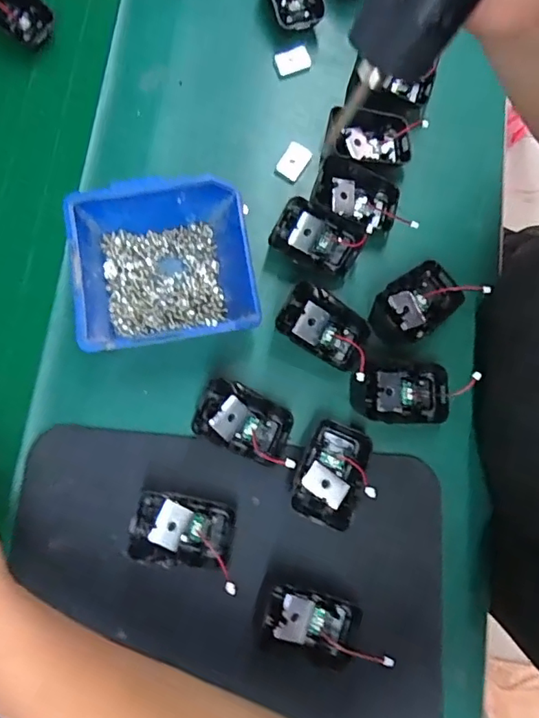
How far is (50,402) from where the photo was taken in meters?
0.381

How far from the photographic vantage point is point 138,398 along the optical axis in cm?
39.5

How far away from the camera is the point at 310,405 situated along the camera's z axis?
0.403 metres

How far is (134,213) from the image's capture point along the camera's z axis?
38.0 centimetres

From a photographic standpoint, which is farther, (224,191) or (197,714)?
(224,191)

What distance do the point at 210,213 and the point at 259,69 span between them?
151 mm

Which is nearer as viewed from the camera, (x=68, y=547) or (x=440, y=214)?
(x=68, y=547)

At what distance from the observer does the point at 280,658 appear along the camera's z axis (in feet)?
1.127

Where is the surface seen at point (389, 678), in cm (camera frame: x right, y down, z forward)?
(7.6, 20.1, 35.0)

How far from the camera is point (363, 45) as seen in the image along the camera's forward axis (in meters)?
0.177

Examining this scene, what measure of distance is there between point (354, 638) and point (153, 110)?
425mm

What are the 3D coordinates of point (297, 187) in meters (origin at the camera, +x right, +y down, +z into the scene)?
(0.023, -0.143, 0.419)

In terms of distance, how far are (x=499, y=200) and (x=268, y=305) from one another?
0.201 meters

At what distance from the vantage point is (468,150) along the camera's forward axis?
0.388 m

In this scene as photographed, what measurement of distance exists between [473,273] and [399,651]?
0.939ft

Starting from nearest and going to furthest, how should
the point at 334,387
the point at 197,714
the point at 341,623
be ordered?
the point at 197,714 → the point at 341,623 → the point at 334,387

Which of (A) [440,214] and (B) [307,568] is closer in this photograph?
(B) [307,568]

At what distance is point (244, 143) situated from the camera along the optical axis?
427 millimetres

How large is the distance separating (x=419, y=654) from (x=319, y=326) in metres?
0.226

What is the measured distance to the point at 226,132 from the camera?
42.6 cm

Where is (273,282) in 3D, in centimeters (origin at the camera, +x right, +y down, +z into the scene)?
(0.3, -6.2, 40.4)

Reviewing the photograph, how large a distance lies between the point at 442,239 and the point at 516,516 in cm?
22.0

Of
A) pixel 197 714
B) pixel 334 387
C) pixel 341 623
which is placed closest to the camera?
pixel 197 714
